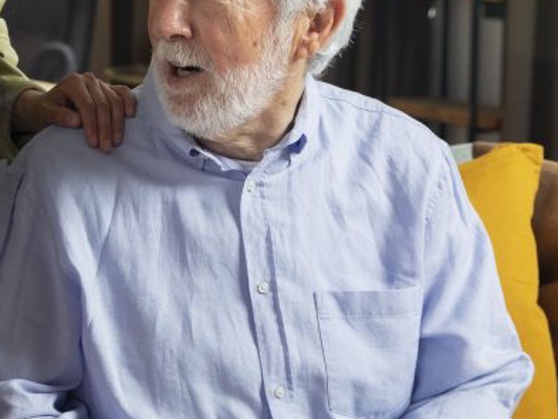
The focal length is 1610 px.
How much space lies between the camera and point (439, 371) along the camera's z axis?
2.02 meters

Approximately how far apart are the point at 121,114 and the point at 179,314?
26cm

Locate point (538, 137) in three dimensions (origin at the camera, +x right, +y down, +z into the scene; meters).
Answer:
(0.71, -0.20, 4.54)

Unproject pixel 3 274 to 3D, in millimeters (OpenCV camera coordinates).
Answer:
(-321, 77, 1870)

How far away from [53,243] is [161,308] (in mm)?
147

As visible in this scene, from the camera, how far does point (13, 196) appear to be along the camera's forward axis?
75.5 inches

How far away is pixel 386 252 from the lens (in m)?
2.02

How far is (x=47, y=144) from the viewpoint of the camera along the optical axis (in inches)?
76.4

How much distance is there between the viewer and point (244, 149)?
1980mm

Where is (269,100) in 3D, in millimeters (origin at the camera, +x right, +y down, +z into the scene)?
(-12, -132, 1957)

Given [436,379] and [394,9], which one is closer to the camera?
[436,379]

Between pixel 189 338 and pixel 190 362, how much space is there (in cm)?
3

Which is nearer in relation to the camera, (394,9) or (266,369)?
(266,369)

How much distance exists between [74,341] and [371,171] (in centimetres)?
45

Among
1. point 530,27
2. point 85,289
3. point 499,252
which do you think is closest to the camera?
point 85,289

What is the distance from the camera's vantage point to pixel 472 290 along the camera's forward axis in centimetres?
205

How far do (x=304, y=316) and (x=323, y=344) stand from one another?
4 cm

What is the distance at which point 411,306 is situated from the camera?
78.2 inches

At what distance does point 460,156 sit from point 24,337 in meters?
0.98

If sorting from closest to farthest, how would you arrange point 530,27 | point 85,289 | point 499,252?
point 85,289 → point 499,252 → point 530,27

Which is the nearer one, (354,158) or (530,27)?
(354,158)

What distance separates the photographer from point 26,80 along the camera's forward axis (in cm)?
218

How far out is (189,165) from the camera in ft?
6.39
